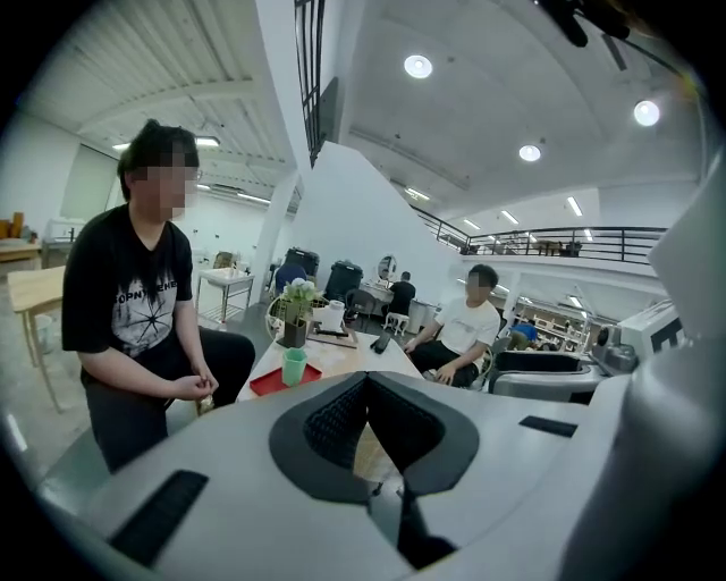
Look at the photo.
cup visible:
yes
depth reading for point <225, 207> (centimetres):
412
more distant: point <272, 180> or point <218, 196>:
point <218, 196>
